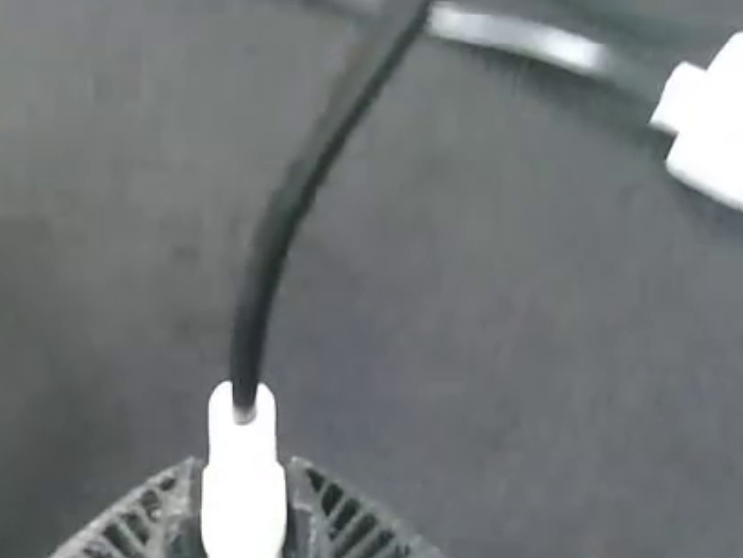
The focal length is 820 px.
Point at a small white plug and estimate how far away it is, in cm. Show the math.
Location: (246, 488)
Edge pixels: (202, 511), (286, 511)
Size in pixels = 286 − 202 = 84 px
Actual size ≈ 1.2 cm
Distance from the camera = focal length × actual size / size in pixels = 820 × 1.2 / 84 = 11.7 cm
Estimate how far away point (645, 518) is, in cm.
17.2
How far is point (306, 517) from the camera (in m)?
0.121
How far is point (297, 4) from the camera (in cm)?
22.5
